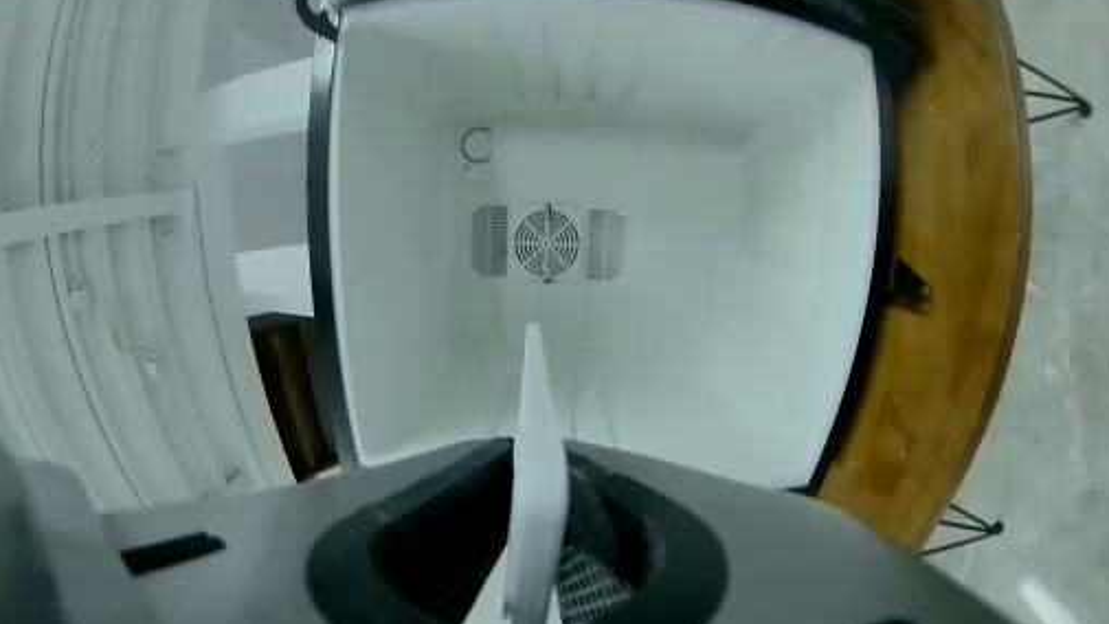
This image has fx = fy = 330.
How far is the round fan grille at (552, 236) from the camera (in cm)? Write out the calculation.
True size ≈ 8.5 cm
Edge pixels: (523, 266), (569, 219)
Size in the image = √((569 − 523)² + (266 − 219)²) = 66 px
Depth = focal length × true size / size in the image = 330 × 8.5 / 66 = 42.5 cm
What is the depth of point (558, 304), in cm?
43.4
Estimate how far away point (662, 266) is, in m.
0.408
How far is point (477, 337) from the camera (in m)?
0.457
